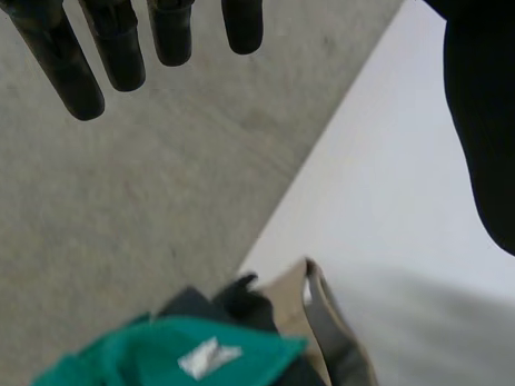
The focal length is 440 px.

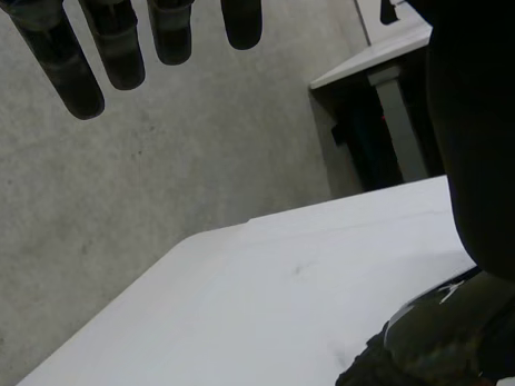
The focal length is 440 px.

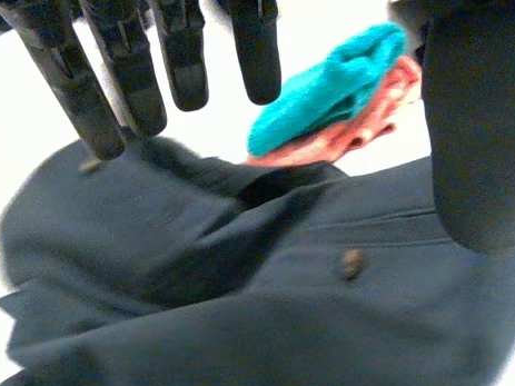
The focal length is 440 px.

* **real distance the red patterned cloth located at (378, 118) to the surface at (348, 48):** 4.0 inches
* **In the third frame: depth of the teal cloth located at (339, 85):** 19.0 inches
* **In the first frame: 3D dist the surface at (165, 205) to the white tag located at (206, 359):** 14.8 inches
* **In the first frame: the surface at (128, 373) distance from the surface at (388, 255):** 8.8 inches
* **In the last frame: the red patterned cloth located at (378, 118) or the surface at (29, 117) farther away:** the surface at (29, 117)
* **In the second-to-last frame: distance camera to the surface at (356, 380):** 9.3 inches
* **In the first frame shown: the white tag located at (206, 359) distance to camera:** 11.9 inches
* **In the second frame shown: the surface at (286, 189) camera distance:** 55.9 inches
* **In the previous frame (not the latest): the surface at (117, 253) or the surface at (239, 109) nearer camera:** the surface at (117, 253)
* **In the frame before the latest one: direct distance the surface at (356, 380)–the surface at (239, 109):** 43.8 inches
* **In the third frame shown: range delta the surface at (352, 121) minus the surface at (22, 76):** -5.6 inches
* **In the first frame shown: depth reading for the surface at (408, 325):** 11.8 inches
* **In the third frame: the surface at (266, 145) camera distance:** 23.0 inches
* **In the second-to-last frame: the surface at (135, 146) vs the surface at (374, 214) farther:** the surface at (135, 146)
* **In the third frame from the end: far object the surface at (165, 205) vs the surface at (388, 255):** the surface at (165, 205)
